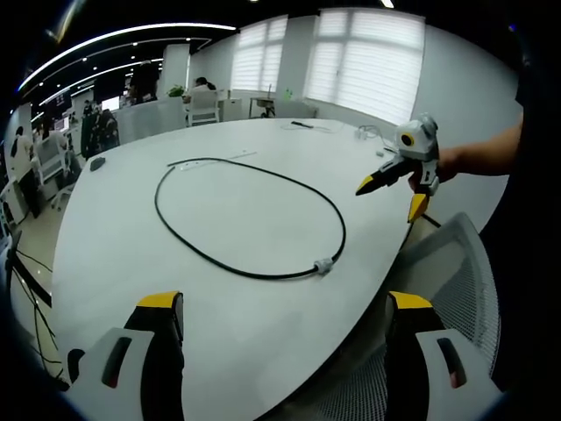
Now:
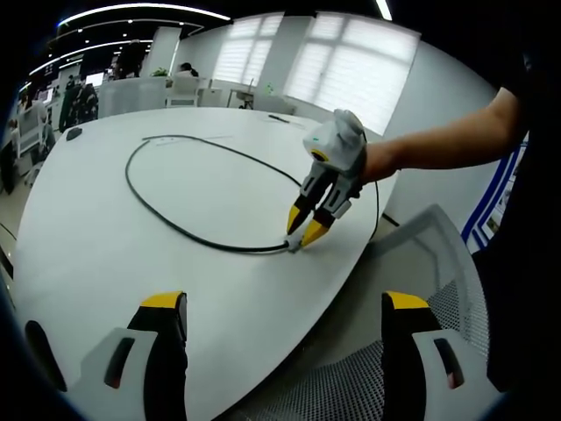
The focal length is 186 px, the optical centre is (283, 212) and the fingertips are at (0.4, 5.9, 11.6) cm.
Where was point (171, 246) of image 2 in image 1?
[205, 277]
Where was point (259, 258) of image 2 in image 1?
[290, 284]
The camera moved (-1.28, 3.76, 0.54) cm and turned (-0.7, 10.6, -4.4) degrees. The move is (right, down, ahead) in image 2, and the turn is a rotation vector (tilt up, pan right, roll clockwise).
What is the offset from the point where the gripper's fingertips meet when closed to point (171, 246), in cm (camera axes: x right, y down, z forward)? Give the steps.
Same point in image 1: (205, 277)
Lens distortion: too large to triangulate
Estimated depth ~ 21.9 cm
Right of the camera ~ -15.4 cm
Down from the camera ~ 4.8 cm
Offset = (right, down, depth) - fingertips = (-15.4, 4.8, 21.9) - (0.4, 5.9, 11.6) = (-15.8, -1.1, 10.3) cm
Between the fingers? no
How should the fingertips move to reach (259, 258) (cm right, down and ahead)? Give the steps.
Same point in image 1: (290, 284)
Lens distortion: too large to triangulate
Estimated depth ~ 25.9 cm
Right of the camera ~ -3.4 cm
Down from the camera ~ 6.6 cm
Offset = (right, down, depth) - fingertips = (-3.4, 6.6, 25.9) - (0.4, 5.9, 11.6) = (-3.8, 0.7, 14.3) cm
Between the fingers? no
